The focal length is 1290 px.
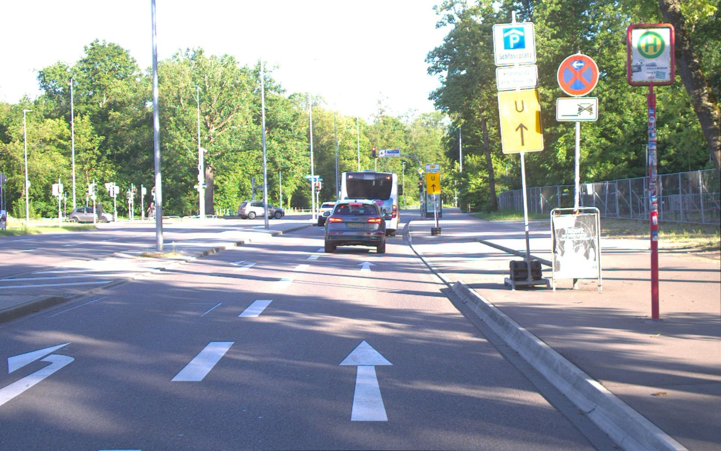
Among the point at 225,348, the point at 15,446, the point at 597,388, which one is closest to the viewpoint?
the point at 15,446

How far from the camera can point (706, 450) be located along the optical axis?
682 cm

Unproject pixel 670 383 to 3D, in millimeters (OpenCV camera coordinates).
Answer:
(2223, 1147, 9155)

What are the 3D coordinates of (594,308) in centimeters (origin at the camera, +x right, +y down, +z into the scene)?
(276, 102, 1502)

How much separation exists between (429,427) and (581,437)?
1001mm

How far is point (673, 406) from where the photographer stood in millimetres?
8280

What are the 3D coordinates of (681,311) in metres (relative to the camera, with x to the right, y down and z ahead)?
(3.61, 1.01, 14.39)

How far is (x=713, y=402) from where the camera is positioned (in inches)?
327

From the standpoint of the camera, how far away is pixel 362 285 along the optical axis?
22547 mm

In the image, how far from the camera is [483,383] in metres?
10.4

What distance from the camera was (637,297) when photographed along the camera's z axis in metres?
16.5

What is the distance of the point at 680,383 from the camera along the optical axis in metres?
9.13

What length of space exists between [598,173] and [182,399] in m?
71.8

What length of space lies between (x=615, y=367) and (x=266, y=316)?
6998mm

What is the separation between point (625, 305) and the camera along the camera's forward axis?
50.5 ft

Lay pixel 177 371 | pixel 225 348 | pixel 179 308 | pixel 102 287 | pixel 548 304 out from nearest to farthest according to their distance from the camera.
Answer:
pixel 177 371
pixel 225 348
pixel 548 304
pixel 179 308
pixel 102 287

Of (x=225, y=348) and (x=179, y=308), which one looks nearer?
(x=225, y=348)

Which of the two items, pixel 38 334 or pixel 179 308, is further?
pixel 179 308

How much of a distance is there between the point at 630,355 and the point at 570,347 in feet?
2.50

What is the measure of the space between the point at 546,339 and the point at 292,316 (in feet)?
15.9

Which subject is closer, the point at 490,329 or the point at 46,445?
the point at 46,445

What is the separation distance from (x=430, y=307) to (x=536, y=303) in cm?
201

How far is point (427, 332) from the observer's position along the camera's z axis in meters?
14.3
